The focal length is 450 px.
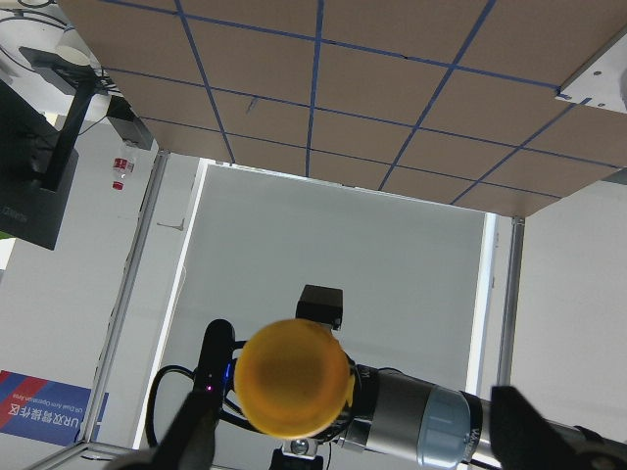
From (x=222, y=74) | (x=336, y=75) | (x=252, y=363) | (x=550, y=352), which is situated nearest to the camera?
(x=252, y=363)

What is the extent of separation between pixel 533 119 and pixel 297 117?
516 mm

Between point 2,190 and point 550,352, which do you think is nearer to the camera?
point 2,190

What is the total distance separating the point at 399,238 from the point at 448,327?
1.752 ft

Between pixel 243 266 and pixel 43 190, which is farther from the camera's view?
pixel 243 266

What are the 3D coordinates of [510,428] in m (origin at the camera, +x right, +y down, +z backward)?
(0.055, 0.057, -0.131)

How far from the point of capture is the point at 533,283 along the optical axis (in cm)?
241.4

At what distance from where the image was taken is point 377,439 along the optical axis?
43.1cm

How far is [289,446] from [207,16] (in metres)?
0.72

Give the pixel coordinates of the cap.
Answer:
(293, 378)

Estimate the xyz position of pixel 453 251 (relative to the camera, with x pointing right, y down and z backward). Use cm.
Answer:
(72.5, 10.4, -245.8)

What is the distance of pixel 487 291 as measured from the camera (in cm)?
240.8

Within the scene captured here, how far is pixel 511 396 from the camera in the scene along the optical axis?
0.14 meters

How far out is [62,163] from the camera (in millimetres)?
1176

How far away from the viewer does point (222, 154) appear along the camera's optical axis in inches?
55.78

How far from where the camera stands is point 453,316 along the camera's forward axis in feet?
7.86

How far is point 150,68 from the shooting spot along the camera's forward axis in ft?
3.22

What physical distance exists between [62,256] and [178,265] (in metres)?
0.60
